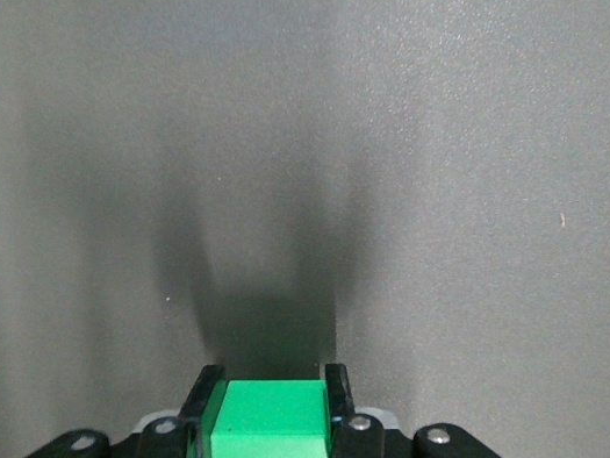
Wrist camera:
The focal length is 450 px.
depth check: the point at 300,172 beyond the green cube at pixel 267,444?
Yes
Estimate the camera's range to the point at 311,100. A rough figure will do.
Approx. 15 cm
In this picture, how far from the camera is the point at 73,174? A rough figure will do.
Approx. 16 cm
The point at 73,174 to the green cube at pixel 267,444, how far? A rough figure will do.
Approx. 12 cm
